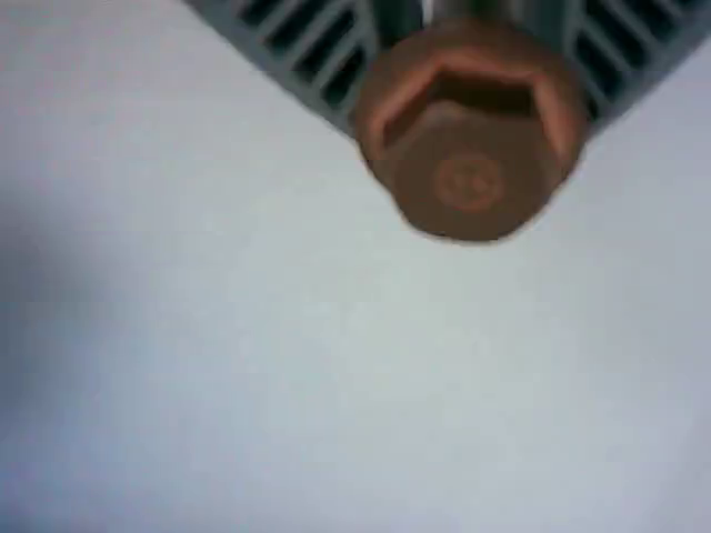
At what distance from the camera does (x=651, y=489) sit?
23.3 cm

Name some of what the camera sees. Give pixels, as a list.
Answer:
- copper bolt [472,138]
